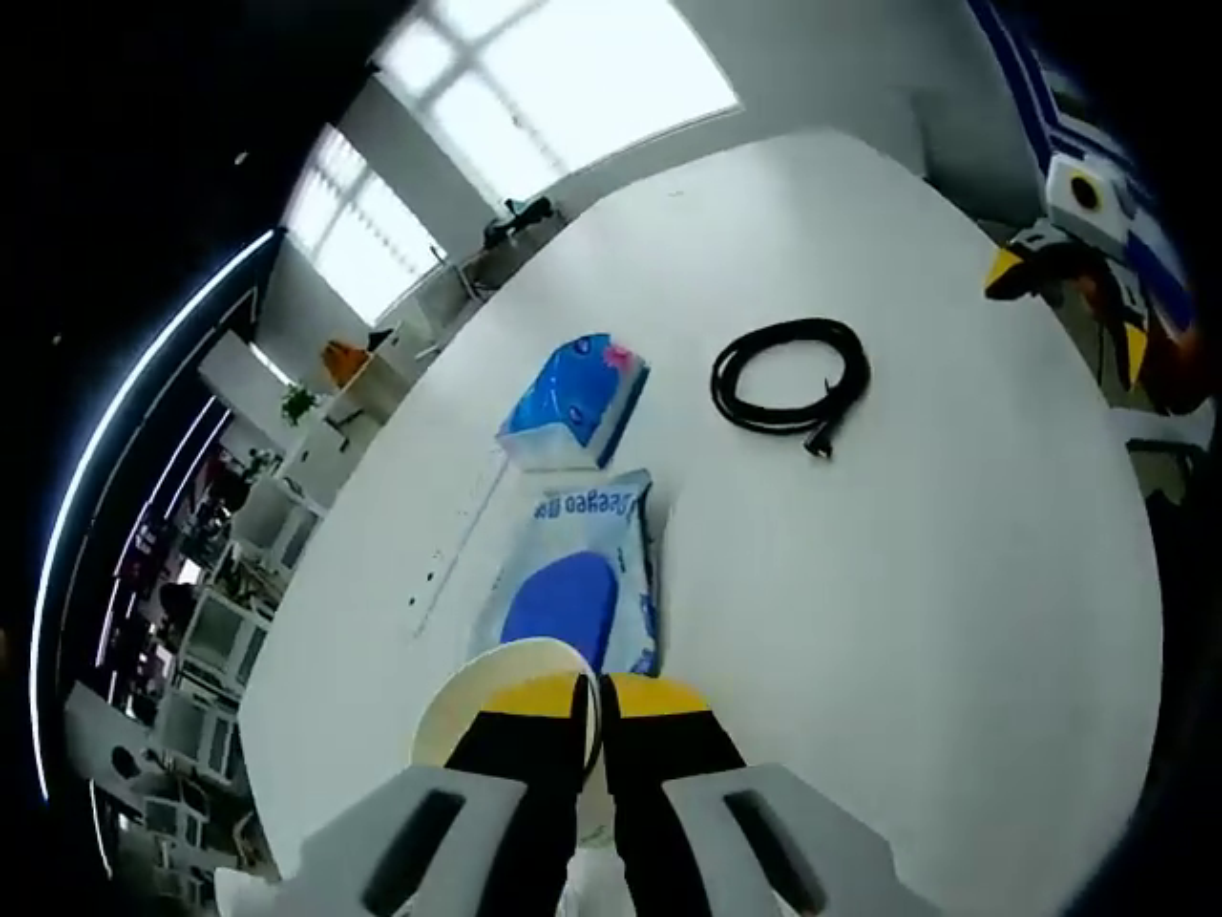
Quick check: is the blue tissue pack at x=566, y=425 narrow enough for fingers that open to 20 cm?
(1) Yes
(2) No
(1)

Suppose the paper cup doesn't move. Would the blue tissue pack have to travel farther from the camera or closer to the camera to reach it?
(1) farther
(2) closer
(2)

If the paper cup is your reference, is the blue tissue pack up or down in this image?
(1) up
(2) down
(1)

